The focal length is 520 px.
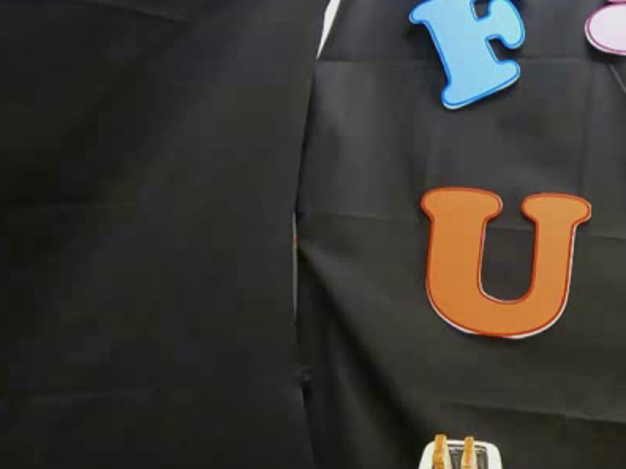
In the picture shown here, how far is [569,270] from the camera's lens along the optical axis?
2.504ft

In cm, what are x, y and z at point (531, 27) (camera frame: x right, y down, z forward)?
(37.4, -47.2, 85.3)

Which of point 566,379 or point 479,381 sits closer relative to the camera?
point 566,379

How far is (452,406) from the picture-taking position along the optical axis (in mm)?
850

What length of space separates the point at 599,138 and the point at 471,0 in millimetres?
448

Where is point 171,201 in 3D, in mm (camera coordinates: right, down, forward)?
(-262, -67, 880)

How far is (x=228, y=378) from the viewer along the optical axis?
93.5cm

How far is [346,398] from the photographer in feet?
3.27

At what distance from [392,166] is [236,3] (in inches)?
19.93

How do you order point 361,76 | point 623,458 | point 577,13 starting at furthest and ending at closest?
1. point 361,76
2. point 577,13
3. point 623,458

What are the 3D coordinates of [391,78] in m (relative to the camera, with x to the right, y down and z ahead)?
(0.137, -0.367, 1.018)

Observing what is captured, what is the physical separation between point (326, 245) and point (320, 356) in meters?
0.25

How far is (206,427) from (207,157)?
1.763ft

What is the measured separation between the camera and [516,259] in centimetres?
82.4

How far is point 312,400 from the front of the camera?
103.8 cm

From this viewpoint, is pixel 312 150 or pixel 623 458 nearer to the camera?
pixel 623 458

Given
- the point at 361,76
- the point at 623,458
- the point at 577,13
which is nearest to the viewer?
the point at 623,458

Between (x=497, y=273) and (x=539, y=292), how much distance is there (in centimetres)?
8.6

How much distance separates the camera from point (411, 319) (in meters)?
0.92

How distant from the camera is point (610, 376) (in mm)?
694

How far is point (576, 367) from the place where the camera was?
2.404 ft

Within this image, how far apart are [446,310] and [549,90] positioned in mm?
497
